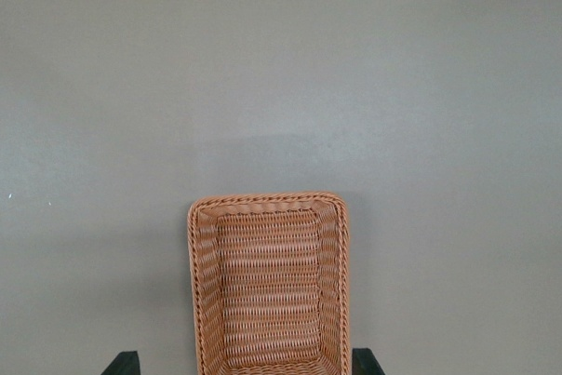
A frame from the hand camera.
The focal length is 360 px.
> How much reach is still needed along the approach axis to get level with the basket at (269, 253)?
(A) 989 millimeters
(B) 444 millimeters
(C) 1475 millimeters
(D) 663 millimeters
B
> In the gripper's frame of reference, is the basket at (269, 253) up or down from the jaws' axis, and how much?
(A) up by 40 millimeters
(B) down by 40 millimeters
B
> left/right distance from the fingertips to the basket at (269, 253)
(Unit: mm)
right by 14 millimeters
